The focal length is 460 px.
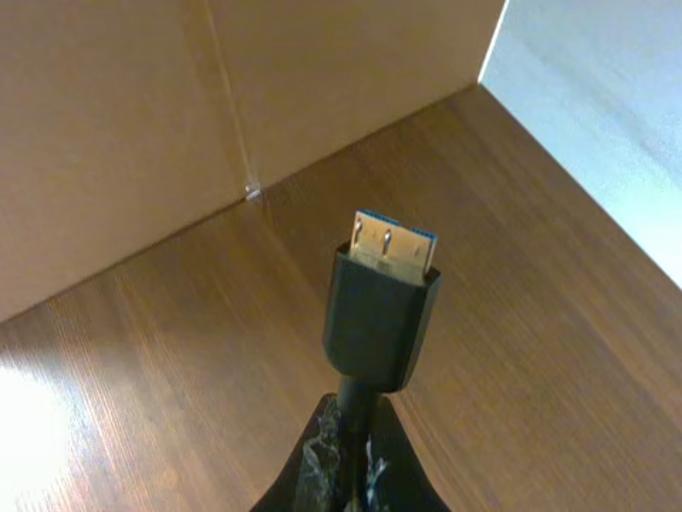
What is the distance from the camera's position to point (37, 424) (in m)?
0.521

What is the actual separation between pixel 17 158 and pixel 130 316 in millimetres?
231

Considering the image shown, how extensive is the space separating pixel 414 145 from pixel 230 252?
31.4cm

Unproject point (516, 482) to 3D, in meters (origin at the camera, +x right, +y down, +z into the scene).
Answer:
(0.197, 0.254, 0.503)

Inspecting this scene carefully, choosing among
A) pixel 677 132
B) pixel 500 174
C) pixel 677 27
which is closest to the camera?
pixel 677 27

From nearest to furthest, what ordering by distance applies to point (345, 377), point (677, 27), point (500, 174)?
point (345, 377)
point (677, 27)
point (500, 174)

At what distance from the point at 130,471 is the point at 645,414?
1.963 feet

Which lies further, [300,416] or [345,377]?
[300,416]

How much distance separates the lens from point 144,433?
519mm

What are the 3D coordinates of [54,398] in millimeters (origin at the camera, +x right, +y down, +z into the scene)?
(-322, 161, 533)

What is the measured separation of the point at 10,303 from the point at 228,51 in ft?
1.262

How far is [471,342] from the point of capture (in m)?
0.571

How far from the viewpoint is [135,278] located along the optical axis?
0.596m

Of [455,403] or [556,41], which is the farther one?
[556,41]

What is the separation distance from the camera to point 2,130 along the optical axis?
379 mm

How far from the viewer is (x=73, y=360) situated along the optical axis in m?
0.551

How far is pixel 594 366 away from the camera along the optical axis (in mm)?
561

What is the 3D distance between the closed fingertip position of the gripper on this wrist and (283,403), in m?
0.466

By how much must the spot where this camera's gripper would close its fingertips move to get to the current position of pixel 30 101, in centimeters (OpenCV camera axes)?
(-24.8, -15.5, 27.8)

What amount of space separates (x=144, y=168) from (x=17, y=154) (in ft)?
0.381

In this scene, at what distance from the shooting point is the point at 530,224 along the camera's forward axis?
0.646 metres

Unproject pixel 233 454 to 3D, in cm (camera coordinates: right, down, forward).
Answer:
(-11.7, 21.8, 51.1)

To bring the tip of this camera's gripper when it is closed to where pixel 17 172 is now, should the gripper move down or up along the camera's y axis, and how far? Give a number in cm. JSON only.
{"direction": "up", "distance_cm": 10.7}

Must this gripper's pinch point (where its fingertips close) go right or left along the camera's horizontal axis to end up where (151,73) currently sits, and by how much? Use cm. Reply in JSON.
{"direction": "left", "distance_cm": 17.0}

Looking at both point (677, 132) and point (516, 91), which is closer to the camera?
point (677, 132)

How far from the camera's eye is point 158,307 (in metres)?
0.580

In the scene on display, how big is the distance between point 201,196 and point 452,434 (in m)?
0.419
